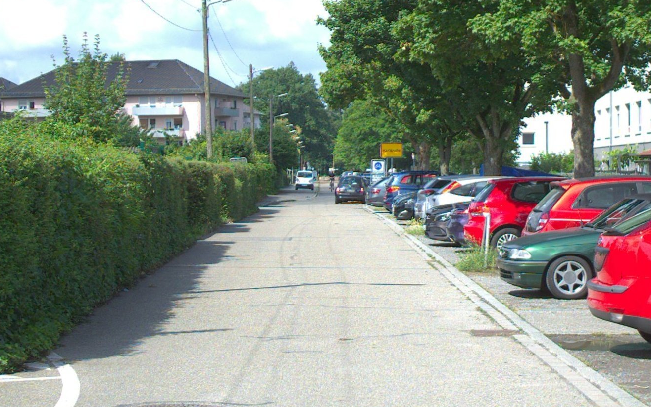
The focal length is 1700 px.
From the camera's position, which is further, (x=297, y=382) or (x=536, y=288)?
(x=536, y=288)

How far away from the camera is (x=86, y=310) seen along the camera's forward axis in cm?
1745

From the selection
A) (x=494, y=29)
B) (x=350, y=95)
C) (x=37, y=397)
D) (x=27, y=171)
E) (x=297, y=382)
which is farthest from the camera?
(x=350, y=95)

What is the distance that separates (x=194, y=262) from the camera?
28.4 m

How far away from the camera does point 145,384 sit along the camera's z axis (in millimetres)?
12564

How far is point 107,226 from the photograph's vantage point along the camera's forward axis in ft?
64.4

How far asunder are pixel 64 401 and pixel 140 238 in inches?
447

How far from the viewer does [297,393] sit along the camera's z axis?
39.6ft

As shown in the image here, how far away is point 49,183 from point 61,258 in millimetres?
893

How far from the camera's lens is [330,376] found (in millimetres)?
13120

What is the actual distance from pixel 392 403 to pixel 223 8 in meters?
46.2

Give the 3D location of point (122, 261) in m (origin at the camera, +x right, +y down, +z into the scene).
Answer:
(-2.47, 0.70, 20.63)

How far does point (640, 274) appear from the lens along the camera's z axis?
46.5 feet

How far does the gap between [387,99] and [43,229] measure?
54.4 metres

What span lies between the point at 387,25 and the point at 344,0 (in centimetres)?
485

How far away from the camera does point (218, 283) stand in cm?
2360

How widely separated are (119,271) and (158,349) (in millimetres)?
5689

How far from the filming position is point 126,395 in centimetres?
1189

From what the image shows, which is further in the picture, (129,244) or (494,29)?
(494,29)

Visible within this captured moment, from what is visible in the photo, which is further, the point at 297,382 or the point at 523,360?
the point at 523,360

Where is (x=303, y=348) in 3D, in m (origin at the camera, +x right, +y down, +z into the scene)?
(-0.19, 1.29, 15.26)

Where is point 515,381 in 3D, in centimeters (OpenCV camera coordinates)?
(144, 135, 1285)

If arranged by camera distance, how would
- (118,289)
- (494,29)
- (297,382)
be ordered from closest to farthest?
(297,382), (118,289), (494,29)
